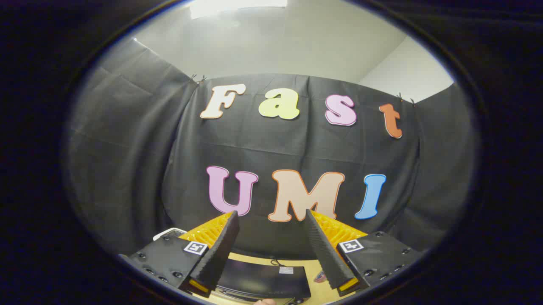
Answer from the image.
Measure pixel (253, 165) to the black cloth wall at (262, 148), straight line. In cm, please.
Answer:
11.1
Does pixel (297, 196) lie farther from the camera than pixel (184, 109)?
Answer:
No.
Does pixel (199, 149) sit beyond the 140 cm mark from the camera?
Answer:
No.
